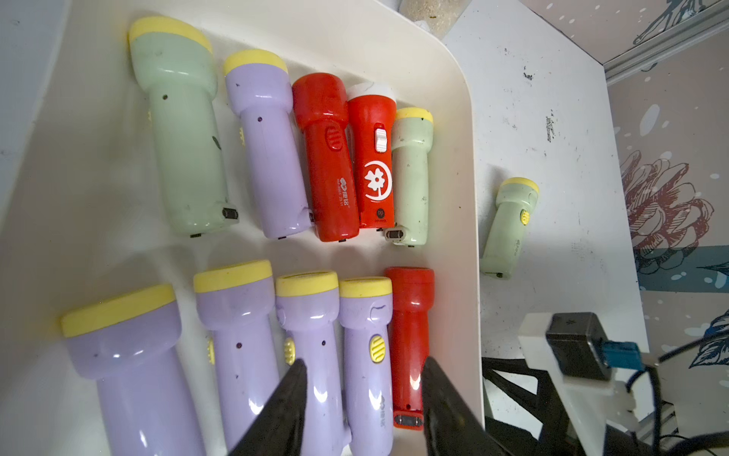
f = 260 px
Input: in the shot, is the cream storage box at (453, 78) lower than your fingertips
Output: no
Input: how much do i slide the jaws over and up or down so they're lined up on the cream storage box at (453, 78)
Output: right by 8.2 cm, then up by 9.3 cm
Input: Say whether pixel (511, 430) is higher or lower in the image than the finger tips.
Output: lower
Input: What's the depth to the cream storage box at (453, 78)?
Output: 23.3 cm
